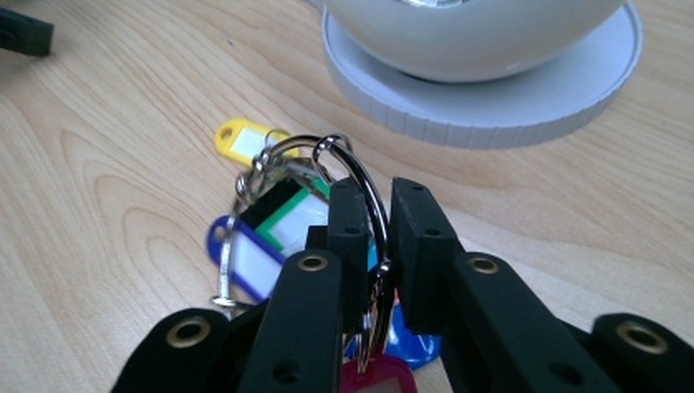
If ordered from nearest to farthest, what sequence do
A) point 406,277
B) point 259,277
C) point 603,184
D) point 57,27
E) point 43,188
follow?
point 406,277 < point 259,277 < point 603,184 < point 43,188 < point 57,27

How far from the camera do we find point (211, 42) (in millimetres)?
230

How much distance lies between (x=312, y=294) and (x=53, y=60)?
10.74 inches

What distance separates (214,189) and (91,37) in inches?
6.66

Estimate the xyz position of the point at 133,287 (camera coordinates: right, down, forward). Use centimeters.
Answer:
(-8.9, 3.8, 14.9)

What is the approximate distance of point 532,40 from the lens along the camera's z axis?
12.4 cm

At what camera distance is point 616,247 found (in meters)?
0.142

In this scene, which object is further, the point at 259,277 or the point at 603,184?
the point at 603,184

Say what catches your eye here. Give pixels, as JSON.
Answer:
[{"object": "metal key ring", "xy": [328, 146]}]

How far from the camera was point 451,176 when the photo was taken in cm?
16.4

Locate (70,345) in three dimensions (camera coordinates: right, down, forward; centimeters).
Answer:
(-10.8, 5.8, 13.9)

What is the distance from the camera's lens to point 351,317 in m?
0.082

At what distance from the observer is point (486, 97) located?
0.168 m

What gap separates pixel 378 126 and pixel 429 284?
0.385 ft

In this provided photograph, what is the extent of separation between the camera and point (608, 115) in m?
0.175

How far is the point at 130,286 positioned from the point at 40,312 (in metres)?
0.037

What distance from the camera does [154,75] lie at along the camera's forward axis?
0.713 feet

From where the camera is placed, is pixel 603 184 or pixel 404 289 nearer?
pixel 404 289
